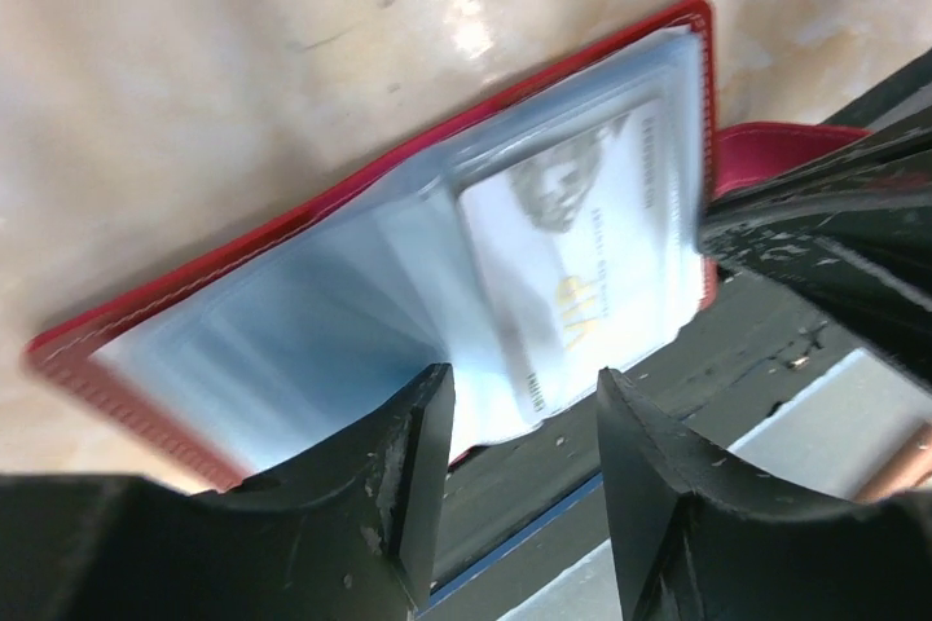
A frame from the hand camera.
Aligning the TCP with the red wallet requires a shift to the right.
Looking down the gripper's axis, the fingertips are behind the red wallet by 0.056 m.
